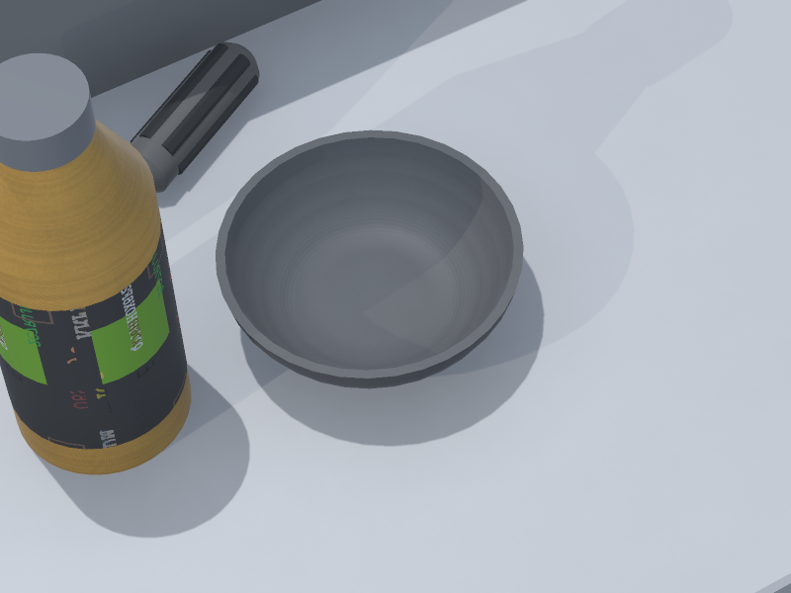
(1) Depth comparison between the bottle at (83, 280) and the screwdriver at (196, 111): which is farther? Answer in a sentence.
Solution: When the bottle at (83, 280) and the screwdriver at (196, 111) are compared by camera distance, the farther is the screwdriver.
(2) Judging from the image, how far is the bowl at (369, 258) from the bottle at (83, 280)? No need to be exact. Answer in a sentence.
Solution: The actual distance between the bowl at (369, 258) and the bottle at (83, 280) is close to 14 cm.
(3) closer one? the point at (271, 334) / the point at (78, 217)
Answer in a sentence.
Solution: When the point at (271, 334) and the point at (78, 217) are compared by distance to the camera, the closer is the point at (78, 217).
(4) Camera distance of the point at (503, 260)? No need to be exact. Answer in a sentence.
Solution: From the viewpoint of this photo, the point at (503, 260) is 77 cm away.
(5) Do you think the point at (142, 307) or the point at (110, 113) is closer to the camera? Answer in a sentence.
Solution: When the point at (142, 307) and the point at (110, 113) are compared by distance to the camera, the closer is the point at (142, 307).
